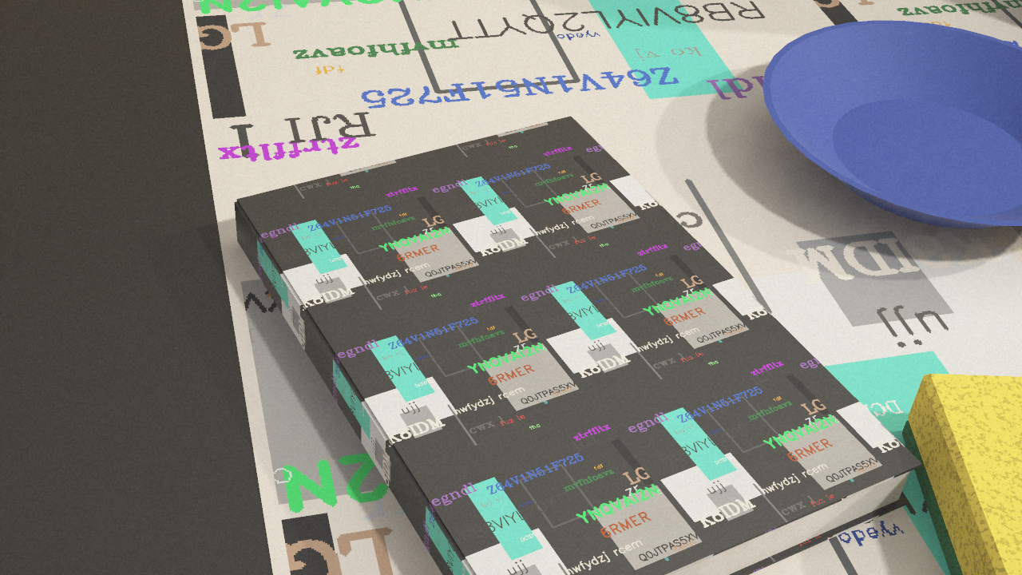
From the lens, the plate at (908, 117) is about 56.3 cm away.
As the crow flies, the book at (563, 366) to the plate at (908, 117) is 23.8 cm.
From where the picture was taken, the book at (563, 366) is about 40.9 cm away.
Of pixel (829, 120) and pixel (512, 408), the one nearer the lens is pixel (512, 408).
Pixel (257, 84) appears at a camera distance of 55.4 cm.
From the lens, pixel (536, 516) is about 36.3 cm away.
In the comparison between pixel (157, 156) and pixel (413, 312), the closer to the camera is pixel (413, 312).
